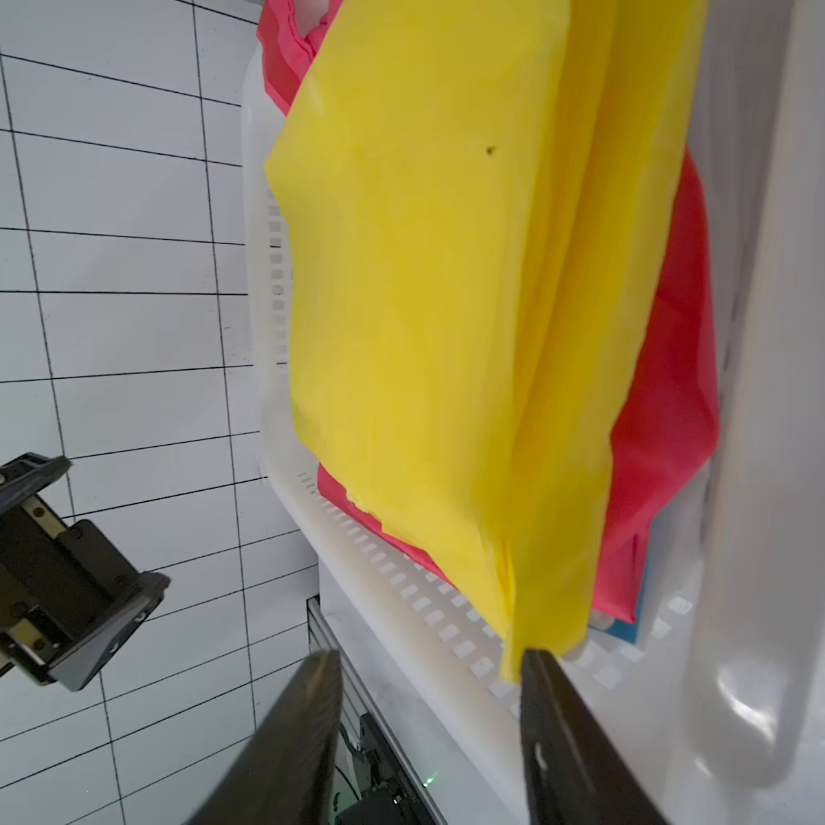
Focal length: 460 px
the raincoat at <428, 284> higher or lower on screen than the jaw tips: Higher.
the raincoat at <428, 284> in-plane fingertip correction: 0 cm left, 6 cm up.
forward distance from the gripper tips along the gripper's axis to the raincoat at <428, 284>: 7 cm.
